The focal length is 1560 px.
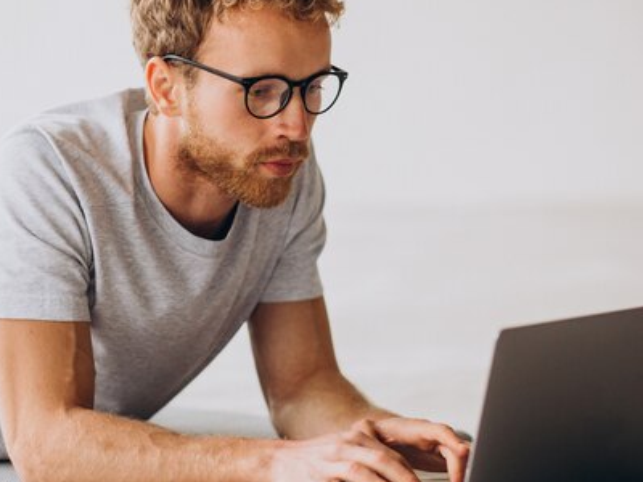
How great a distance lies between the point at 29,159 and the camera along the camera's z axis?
248cm

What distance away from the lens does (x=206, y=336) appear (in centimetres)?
276

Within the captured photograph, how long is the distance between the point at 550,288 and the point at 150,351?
10.7 ft

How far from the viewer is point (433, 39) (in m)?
9.20

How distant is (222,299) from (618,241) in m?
4.57

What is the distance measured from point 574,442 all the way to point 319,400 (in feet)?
2.69

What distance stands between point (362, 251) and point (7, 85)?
326 cm

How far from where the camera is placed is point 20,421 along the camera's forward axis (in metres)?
2.32

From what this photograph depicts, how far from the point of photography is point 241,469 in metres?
2.25

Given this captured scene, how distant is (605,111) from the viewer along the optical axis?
9.16 m

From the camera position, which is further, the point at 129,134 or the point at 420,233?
the point at 420,233

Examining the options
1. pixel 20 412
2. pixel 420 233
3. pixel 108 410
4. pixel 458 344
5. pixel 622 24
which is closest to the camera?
pixel 20 412

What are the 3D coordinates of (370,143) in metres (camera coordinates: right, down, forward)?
(0.29, -0.58, 9.35)

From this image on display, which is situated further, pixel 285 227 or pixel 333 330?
pixel 333 330

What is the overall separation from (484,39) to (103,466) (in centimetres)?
713

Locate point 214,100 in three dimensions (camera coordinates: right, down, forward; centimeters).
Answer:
(-17, -22, 244)

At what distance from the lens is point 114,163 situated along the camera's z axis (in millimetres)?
2567

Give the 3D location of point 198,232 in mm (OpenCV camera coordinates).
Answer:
(-210, -15, 2675)

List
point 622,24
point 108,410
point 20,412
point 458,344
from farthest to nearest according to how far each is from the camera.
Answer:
point 622,24 → point 458,344 → point 108,410 → point 20,412

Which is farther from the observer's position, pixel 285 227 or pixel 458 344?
pixel 458 344

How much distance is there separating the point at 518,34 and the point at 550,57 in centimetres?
23

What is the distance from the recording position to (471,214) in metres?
8.58

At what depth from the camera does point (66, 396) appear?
2329 mm
